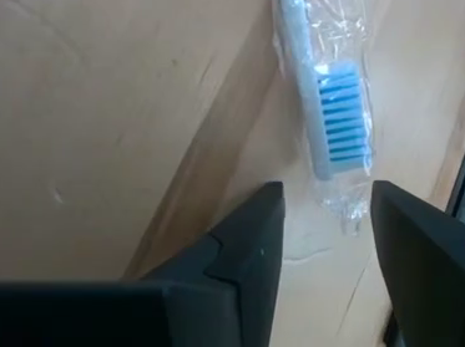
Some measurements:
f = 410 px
**Required end-effector translation to the toothbrush in cm? Count left and down and forward as positive.**
0.2, -3.3, -0.1

